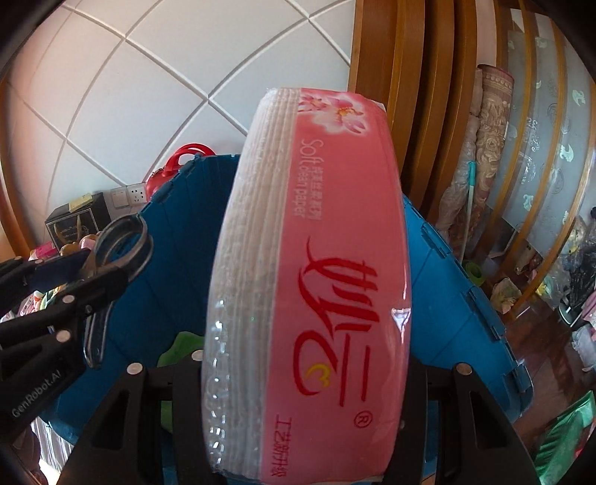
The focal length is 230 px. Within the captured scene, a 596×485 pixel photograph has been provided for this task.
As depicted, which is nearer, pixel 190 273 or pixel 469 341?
pixel 469 341

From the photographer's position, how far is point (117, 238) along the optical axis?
12.7 cm

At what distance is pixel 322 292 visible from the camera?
0.060 m

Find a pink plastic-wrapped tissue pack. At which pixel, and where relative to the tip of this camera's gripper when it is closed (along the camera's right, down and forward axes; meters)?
[317,280], offset (0.004, -0.029, -0.068)

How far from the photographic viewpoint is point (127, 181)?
2.032 feet

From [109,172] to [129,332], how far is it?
0.716m

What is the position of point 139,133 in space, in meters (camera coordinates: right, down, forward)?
(-0.510, -0.383, 0.536)

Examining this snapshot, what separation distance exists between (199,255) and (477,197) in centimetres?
108.5

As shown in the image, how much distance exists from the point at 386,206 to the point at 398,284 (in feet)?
0.082

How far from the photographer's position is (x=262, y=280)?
2.40 inches

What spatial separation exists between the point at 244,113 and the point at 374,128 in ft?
2.191

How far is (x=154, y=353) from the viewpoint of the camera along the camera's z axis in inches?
9.13

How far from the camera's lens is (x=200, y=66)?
18.21 inches

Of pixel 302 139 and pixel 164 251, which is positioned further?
pixel 164 251

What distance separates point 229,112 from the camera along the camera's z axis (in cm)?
58.3

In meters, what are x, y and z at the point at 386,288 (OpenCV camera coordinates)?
(0.025, 0.010, 0.061)

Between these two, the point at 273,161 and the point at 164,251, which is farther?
the point at 164,251

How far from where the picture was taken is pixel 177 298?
0.321 metres
